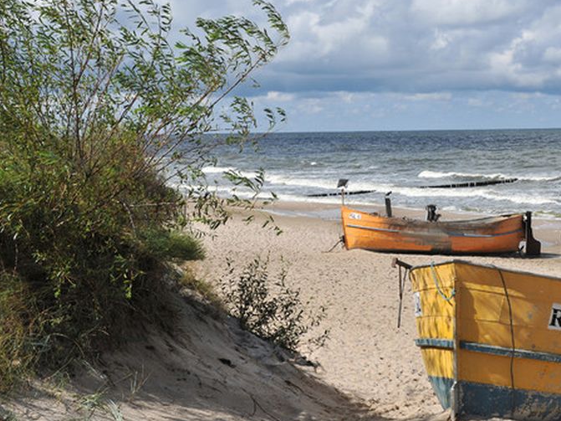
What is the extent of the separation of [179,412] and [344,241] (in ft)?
53.1

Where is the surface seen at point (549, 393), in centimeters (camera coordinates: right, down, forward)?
(245, 166, 701)

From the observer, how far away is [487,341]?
22.4ft

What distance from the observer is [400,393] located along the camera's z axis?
28.2ft

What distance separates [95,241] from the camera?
639cm

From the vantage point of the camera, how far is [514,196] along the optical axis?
34005 millimetres

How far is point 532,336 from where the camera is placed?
6856 millimetres

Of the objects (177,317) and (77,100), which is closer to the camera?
(77,100)

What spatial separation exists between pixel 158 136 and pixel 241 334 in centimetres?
306

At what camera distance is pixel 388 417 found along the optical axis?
298 inches

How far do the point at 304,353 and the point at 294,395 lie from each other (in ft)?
8.54

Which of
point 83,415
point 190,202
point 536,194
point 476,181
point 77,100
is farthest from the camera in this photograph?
point 476,181

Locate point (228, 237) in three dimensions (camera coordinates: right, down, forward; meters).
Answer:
(-1.49, 0.76, 23.01)

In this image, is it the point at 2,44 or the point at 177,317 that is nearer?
the point at 2,44

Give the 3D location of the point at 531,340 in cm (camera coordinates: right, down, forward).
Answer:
(224, 116, 686)

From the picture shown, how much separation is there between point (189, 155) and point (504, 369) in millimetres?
3370

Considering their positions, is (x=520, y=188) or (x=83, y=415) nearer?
(x=83, y=415)

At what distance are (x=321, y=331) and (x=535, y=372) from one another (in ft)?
17.0

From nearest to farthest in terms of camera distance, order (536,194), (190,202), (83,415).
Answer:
(83,415) < (190,202) < (536,194)

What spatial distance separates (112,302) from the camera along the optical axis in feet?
21.2

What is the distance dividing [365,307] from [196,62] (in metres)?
8.30

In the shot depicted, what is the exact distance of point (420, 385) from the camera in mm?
8946

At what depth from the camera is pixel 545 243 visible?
22.3m
